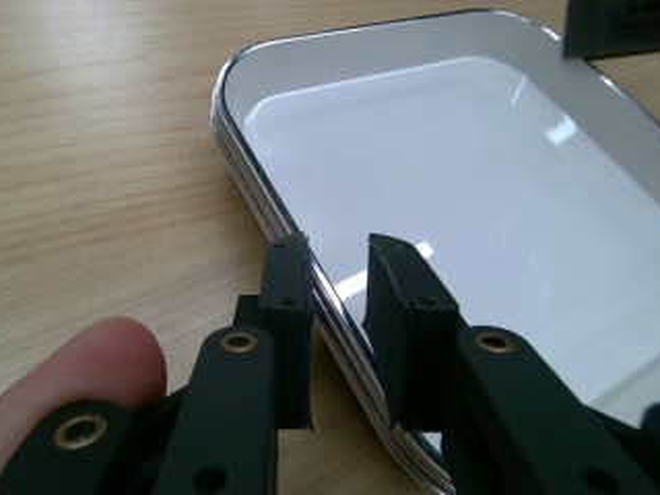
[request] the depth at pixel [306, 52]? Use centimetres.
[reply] 15.9 centimetres.
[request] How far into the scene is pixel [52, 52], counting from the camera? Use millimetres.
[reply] 162 millimetres.
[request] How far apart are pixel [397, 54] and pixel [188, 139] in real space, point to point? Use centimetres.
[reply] 9.1 centimetres.
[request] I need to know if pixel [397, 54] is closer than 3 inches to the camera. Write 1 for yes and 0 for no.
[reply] 0
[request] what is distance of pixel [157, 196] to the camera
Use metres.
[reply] 0.140 metres.
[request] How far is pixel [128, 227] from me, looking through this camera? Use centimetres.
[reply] 13.1 centimetres.
